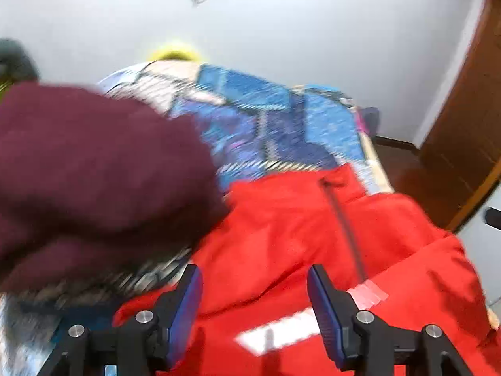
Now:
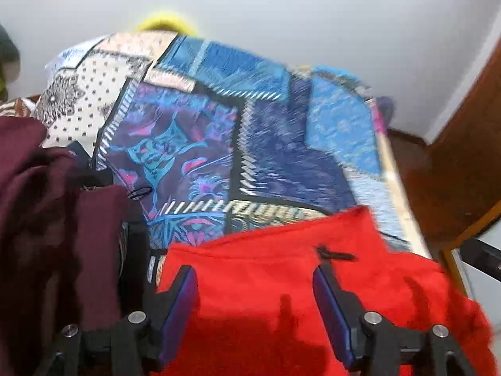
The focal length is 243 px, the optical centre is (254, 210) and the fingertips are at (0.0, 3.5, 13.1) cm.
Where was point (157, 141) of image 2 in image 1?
[204, 136]
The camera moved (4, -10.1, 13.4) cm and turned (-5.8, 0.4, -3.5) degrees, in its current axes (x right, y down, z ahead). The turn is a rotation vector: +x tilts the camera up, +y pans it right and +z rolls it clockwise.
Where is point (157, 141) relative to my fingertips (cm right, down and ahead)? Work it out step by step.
In image 1: (204, 136)
Lens distortion: too large to triangulate
Depth by eye ~ 27.9 cm
Right of the camera ~ -12.2 cm
Down from the camera ~ -8.7 cm
From the fingertips = (right, down, depth) - fingertips = (-12.2, -8.7, 27.9) - (0.0, 3.5, 13.1) = (-12.2, -12.2, 14.8) cm
Between the fingers? no
